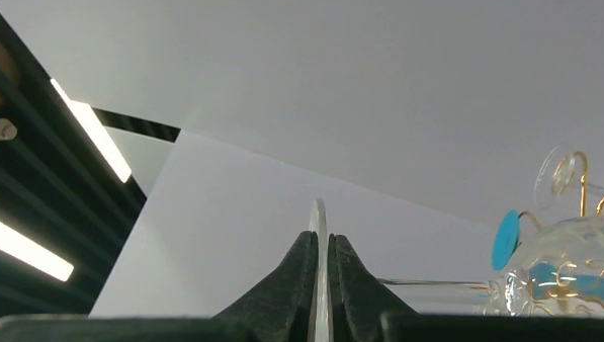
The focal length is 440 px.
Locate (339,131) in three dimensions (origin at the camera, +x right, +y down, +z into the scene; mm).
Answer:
(72, -75, 830)

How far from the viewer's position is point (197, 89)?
85.8 cm

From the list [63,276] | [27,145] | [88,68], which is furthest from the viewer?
[63,276]

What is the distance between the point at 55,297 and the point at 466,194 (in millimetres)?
2785

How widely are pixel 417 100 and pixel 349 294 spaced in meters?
0.637

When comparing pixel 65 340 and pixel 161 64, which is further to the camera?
pixel 161 64

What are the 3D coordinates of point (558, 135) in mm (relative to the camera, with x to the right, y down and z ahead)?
(389, -55, 639)

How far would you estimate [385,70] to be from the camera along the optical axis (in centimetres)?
64.7

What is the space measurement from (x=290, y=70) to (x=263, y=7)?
0.404 feet

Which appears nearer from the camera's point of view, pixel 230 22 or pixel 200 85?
pixel 230 22

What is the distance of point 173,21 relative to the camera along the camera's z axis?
704mm

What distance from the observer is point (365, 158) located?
88.8cm

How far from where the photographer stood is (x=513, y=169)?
75.6 cm

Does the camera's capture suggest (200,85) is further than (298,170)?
No

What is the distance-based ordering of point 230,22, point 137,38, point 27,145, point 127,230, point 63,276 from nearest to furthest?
1. point 230,22
2. point 137,38
3. point 27,145
4. point 63,276
5. point 127,230

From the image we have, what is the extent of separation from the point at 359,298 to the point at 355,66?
2.002ft

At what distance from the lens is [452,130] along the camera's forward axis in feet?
2.345

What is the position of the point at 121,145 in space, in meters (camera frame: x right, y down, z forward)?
(-0.504, -0.072, 1.270)

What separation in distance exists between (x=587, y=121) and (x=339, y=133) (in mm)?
409

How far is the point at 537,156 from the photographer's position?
0.700 m

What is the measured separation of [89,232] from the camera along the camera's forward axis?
2916mm

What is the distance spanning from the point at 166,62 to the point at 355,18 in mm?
389

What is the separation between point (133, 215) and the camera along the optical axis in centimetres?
331.4
